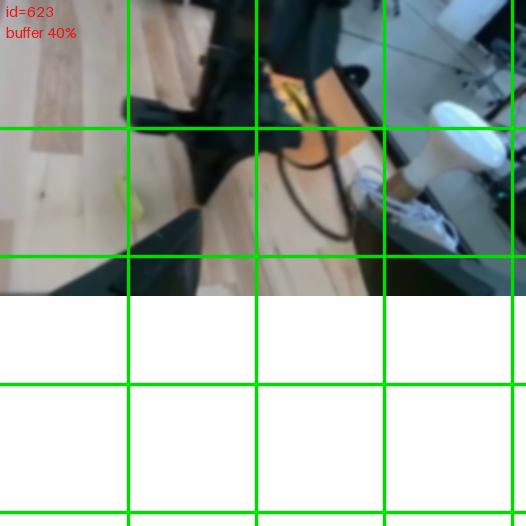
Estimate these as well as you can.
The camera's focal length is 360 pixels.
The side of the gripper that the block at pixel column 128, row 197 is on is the left.
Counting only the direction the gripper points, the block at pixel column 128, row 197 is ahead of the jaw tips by 8.5 inches.
